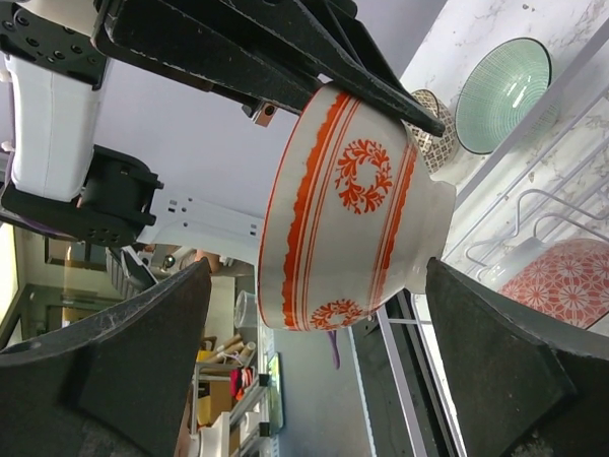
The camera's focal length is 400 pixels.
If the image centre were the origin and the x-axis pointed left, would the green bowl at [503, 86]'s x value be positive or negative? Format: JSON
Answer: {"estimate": "negative"}
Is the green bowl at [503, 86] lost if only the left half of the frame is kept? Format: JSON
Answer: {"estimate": "yes"}
